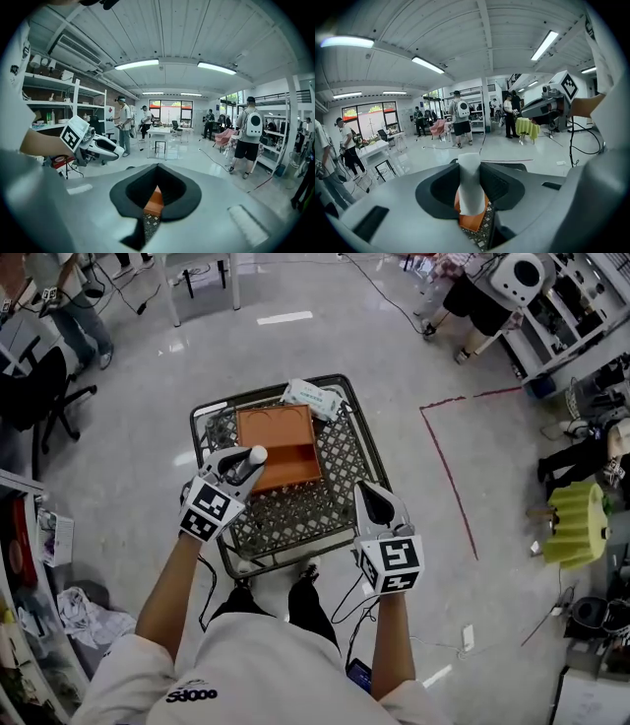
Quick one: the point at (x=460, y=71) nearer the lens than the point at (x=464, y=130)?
No.

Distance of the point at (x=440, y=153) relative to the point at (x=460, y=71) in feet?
About 10.8 feet.

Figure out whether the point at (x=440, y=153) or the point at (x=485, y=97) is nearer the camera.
The point at (x=440, y=153).

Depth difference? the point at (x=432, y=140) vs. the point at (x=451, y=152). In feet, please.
About 3.6 feet.

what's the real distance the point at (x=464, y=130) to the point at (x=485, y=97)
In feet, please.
About 6.7 feet.

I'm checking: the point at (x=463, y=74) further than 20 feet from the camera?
No.

